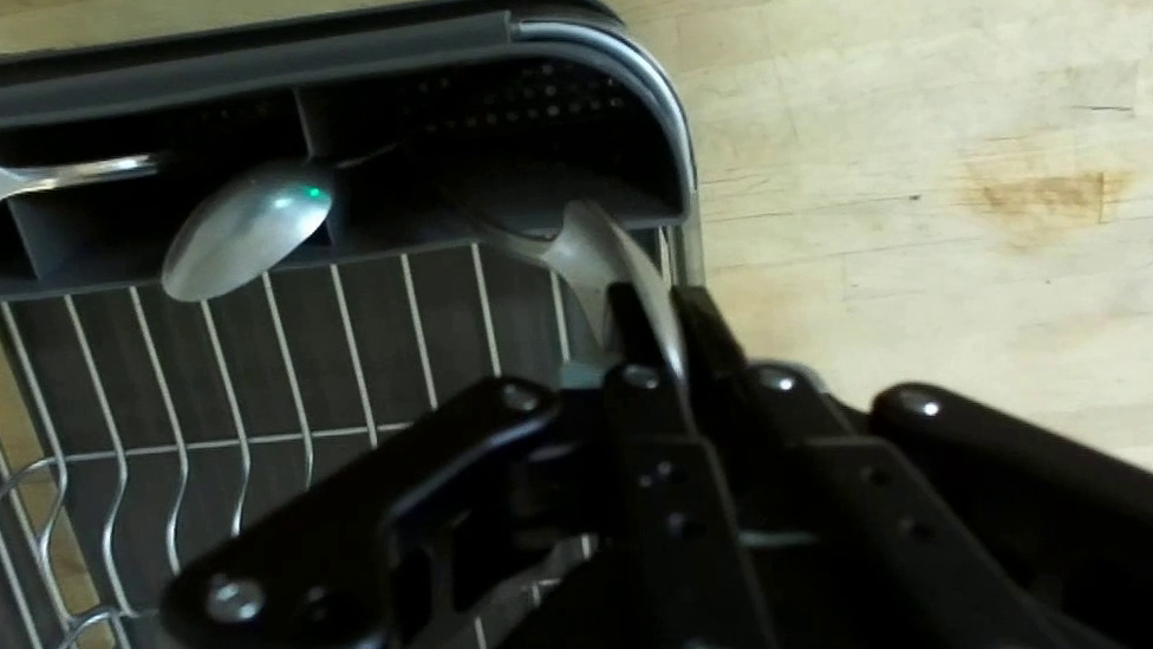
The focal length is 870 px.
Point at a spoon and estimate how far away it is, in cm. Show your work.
Position in the image: (261, 215)
Edges: (164, 289), (328, 166)
Apparent size = √((328 − 164)² + (289 − 166)²) = 205 px
Physical size ≈ 5.6 cm
Depth = focal length × physical size / apparent size = 870 × 5.6 / 205 = 23.8 cm
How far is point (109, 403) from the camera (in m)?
0.398
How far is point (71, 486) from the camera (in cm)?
41.2
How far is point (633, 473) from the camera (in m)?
0.097
